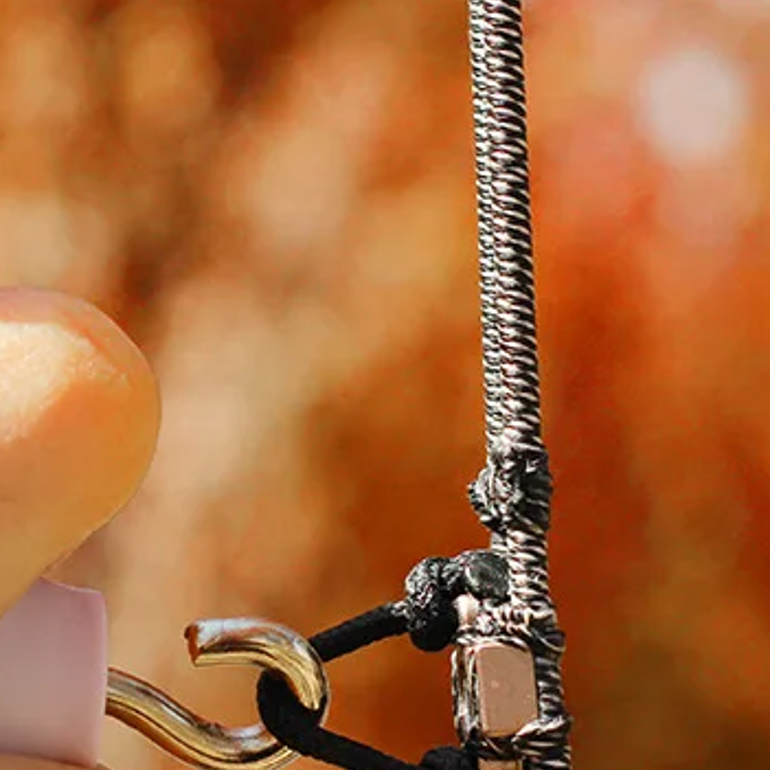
What distance separates the gold metal hook near [211, 733] from the camera? Report lengths in cm. Round it.

32cm

